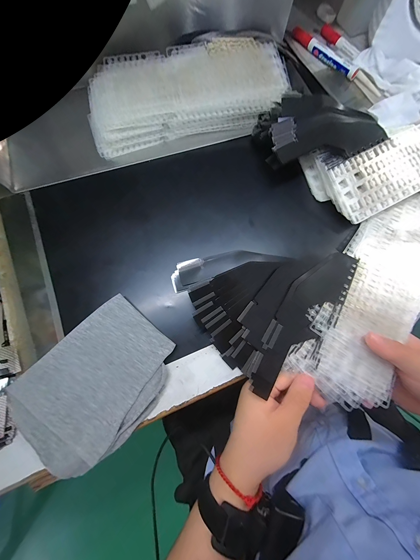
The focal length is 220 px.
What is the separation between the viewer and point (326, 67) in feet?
1.204

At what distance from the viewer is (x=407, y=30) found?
1.123 feet

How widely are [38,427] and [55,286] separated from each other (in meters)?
0.146

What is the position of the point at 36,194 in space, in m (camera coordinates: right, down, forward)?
(-0.231, -0.114, 0.286)

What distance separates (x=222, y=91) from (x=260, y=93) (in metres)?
0.053

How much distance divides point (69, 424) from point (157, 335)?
12.1 cm

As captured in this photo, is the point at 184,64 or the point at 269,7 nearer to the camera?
the point at 184,64

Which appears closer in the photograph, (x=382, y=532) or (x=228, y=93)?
(x=382, y=532)

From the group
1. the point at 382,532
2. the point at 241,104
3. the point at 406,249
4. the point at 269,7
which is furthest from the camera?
the point at 269,7

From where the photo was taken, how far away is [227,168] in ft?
1.028

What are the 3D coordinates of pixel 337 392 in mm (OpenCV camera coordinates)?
(131, 116, 221)

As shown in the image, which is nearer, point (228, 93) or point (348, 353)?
point (348, 353)

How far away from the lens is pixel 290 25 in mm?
412

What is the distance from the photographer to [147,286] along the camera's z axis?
10.16 inches

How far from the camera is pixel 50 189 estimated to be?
28.0 cm

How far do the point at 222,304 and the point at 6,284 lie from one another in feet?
0.862

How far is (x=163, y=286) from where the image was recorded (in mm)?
258

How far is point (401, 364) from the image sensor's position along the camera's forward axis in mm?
213

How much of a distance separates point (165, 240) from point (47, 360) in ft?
0.605

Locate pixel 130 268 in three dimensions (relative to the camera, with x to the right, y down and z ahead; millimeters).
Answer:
(-98, -15, 265)

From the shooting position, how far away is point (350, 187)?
27.0 centimetres

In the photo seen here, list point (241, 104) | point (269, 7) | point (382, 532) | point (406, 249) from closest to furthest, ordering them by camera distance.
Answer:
1. point (382, 532)
2. point (406, 249)
3. point (241, 104)
4. point (269, 7)

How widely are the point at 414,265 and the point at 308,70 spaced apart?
36.7 centimetres
